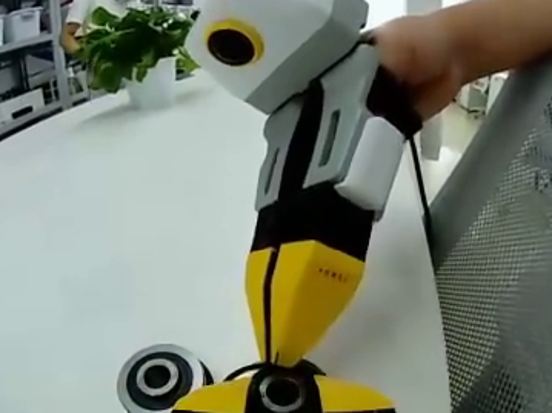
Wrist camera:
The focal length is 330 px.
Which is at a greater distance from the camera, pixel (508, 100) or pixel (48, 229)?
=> Pixel (48, 229).
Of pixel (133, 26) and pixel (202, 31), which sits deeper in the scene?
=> Pixel (133, 26).
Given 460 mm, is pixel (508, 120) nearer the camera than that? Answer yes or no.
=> Yes.
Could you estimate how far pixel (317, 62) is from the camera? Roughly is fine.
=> About 138 mm.
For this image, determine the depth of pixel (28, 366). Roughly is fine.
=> About 138 mm.
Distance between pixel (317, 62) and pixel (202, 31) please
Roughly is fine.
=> About 55 mm.
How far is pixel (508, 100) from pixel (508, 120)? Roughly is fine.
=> About 19 mm.
